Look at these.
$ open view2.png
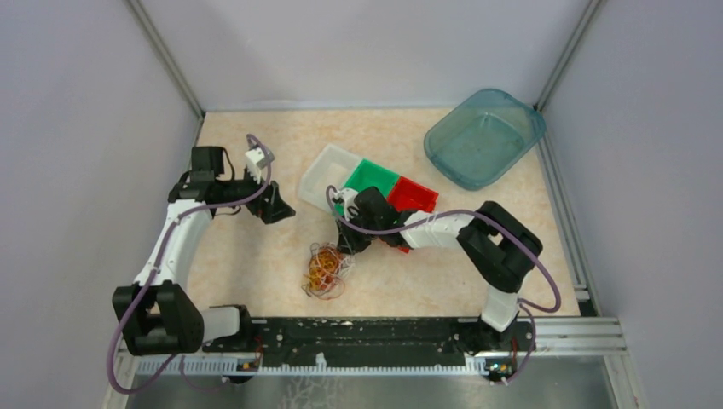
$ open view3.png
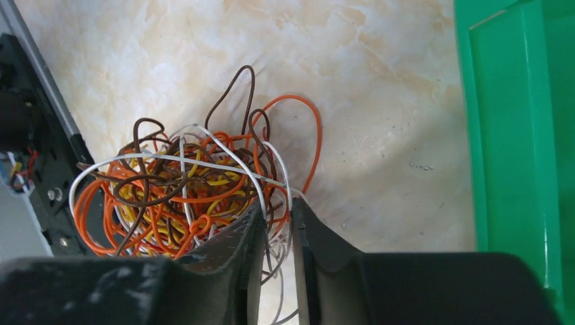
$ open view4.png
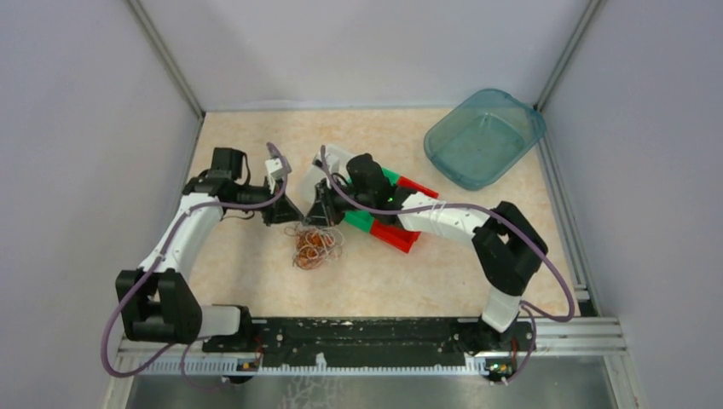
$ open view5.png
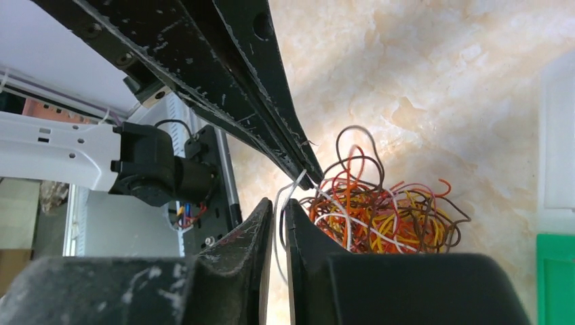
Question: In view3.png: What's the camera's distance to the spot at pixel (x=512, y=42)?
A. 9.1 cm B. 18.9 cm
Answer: A

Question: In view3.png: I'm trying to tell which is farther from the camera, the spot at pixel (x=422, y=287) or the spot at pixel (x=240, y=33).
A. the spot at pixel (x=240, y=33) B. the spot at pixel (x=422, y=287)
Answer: A

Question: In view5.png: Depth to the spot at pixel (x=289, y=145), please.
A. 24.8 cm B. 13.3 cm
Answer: B

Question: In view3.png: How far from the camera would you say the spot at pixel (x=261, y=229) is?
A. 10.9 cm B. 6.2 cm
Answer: A

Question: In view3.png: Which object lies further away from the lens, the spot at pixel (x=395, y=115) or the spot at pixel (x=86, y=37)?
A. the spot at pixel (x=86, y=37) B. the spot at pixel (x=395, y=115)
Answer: A

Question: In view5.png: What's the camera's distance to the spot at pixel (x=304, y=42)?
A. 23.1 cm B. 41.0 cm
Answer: B

